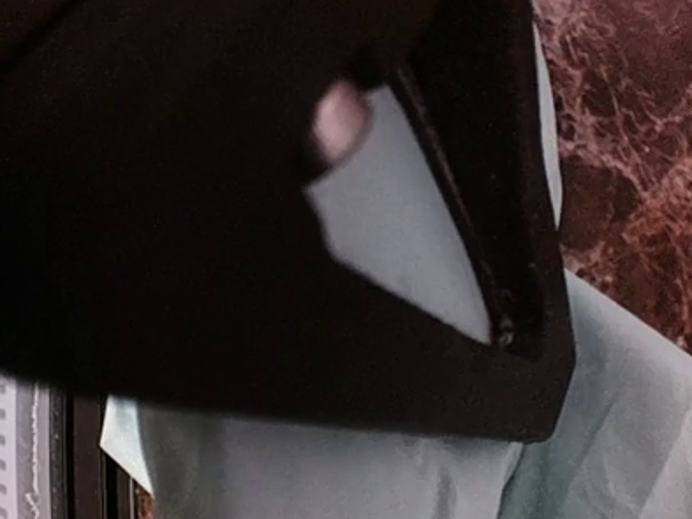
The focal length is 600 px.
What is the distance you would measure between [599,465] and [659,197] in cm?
4.3

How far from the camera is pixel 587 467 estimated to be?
0.09 meters

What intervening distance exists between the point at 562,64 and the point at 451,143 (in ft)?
0.17

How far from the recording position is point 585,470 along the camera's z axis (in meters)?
0.09

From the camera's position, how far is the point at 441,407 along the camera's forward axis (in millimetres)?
56

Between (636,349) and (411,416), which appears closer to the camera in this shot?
(411,416)

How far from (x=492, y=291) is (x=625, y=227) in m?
0.04

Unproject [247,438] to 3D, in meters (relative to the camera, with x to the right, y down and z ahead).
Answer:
(-0.009, 0.017, 0.056)

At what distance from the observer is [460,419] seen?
0.197 feet

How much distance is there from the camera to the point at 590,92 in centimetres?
9.6

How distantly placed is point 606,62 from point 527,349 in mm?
55

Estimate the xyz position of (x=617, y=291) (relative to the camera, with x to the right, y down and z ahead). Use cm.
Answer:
(4.3, 0.5, 9.0)

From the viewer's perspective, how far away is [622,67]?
9.3 cm

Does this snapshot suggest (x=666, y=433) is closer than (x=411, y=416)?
No

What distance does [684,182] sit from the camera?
0.278 ft

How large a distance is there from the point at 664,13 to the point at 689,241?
1.57 inches

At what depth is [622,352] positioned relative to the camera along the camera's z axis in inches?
3.41

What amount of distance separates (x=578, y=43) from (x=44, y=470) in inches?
8.38

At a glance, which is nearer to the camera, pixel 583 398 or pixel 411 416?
pixel 411 416

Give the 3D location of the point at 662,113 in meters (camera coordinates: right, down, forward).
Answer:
(0.052, -0.024, 0.088)

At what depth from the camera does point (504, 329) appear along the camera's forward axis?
7.3 centimetres
